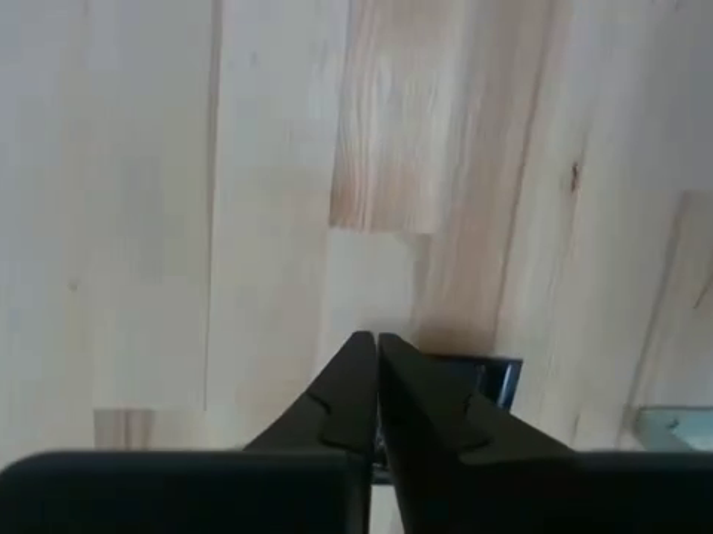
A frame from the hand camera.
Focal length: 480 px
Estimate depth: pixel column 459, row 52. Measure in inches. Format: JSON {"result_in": 7.2}
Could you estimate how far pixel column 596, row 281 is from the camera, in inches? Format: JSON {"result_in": 8.6}
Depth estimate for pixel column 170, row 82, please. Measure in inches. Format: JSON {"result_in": 6.5}
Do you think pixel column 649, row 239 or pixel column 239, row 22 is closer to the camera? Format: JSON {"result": "pixel column 239, row 22"}
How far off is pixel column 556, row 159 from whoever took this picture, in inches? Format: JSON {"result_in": 7.9}
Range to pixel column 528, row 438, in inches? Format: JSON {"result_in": 2.5}
